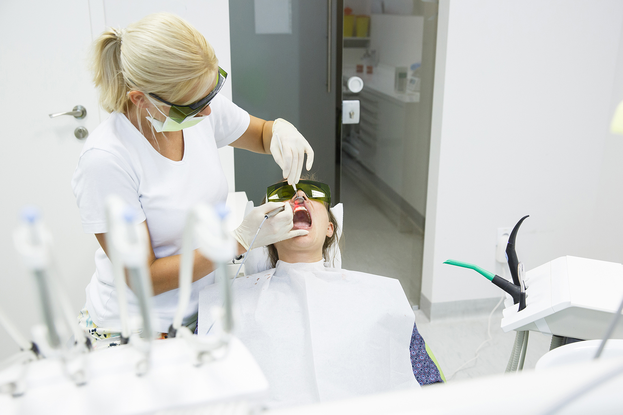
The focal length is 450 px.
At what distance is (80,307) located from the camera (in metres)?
2.23

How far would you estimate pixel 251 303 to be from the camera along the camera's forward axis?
144cm

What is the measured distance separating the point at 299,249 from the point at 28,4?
1.47 metres

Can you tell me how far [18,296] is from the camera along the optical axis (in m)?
2.08

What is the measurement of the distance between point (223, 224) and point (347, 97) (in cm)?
197

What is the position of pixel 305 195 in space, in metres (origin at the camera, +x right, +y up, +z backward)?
(-0.02, 0.04, -1.63)

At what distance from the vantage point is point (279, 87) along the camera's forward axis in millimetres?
2195

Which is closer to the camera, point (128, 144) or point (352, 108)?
point (128, 144)

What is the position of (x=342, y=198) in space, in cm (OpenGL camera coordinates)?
(17, 5, -243)

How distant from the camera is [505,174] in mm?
2293

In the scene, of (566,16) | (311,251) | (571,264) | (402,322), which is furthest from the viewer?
(566,16)

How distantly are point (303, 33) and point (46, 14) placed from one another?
3.59ft

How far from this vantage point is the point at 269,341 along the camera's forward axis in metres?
1.30

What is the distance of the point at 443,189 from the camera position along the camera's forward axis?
2.27m

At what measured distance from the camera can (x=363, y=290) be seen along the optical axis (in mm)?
1454

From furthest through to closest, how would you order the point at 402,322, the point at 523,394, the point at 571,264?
the point at 402,322
the point at 571,264
the point at 523,394

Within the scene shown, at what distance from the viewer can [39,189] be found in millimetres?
1995

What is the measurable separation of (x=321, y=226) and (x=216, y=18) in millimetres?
1047

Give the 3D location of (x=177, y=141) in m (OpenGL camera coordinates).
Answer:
(-0.39, 0.19, -1.30)

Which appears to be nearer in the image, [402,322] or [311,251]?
[402,322]

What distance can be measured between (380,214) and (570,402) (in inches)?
83.6

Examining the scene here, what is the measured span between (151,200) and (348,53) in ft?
4.59

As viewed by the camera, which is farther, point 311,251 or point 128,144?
point 311,251
